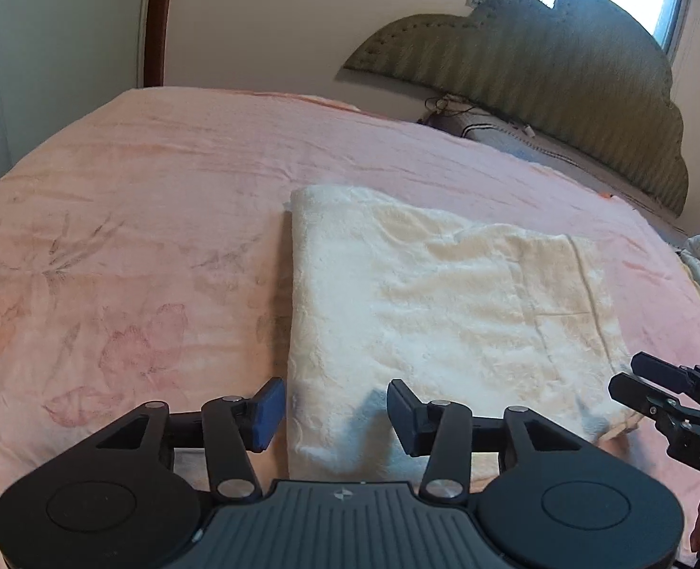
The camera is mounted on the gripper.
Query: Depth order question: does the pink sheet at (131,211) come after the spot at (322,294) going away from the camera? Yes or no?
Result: yes
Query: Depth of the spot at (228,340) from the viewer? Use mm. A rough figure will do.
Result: 196 mm
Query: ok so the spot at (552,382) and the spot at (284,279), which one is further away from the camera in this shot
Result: the spot at (284,279)
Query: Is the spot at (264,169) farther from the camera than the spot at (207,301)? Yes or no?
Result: yes
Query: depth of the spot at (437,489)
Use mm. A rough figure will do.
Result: 60 mm
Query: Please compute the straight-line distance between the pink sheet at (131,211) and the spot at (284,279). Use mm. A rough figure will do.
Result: 147 mm
